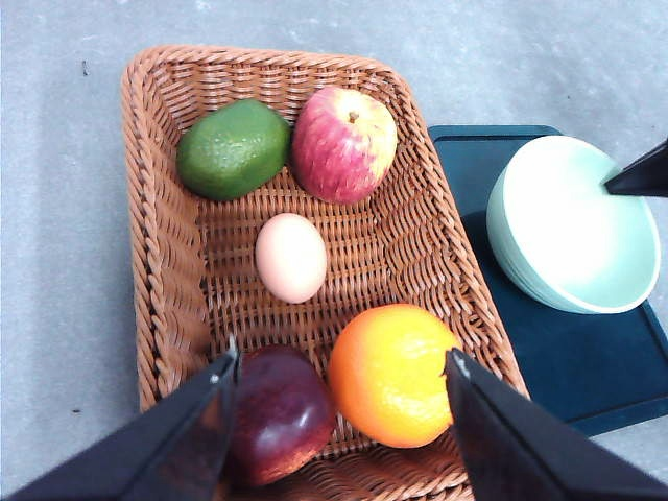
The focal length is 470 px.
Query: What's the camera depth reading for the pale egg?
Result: Close to 28.2cm.
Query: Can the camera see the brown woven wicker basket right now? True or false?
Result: true
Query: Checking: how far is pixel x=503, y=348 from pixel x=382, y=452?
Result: About 9.3cm.
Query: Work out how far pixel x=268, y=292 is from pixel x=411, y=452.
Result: 13.0cm
